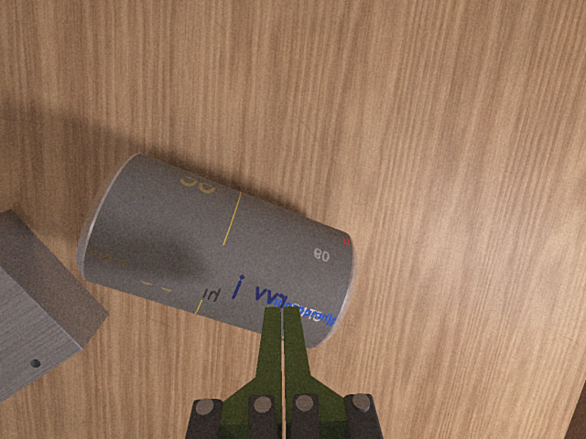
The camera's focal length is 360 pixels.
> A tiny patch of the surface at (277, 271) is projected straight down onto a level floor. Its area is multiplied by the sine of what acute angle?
68 deg
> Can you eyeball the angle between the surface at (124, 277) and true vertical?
64 deg
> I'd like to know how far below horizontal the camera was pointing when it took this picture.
74 deg
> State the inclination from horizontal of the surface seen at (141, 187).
47 deg
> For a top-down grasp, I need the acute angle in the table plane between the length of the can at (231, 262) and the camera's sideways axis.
23 deg
